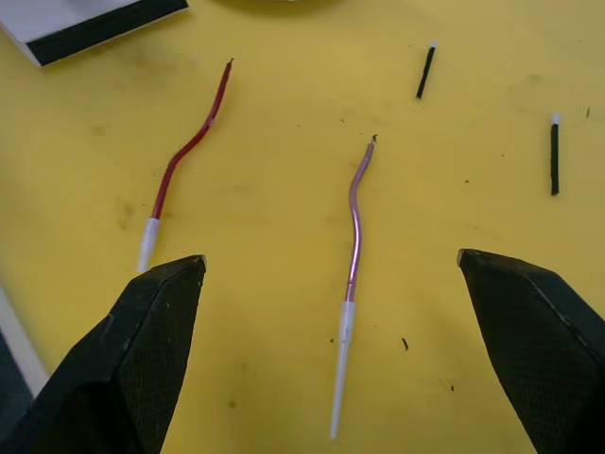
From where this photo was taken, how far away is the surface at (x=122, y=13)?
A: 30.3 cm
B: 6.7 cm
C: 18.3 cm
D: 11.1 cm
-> C
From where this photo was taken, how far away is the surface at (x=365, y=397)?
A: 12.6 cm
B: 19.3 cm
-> A
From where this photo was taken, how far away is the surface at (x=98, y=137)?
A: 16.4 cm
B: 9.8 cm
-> A
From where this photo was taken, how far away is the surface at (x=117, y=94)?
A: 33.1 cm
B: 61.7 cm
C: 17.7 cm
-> C
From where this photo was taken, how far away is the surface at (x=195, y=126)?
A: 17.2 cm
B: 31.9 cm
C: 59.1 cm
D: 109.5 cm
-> A
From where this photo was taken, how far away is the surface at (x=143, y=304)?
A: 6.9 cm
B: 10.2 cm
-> A
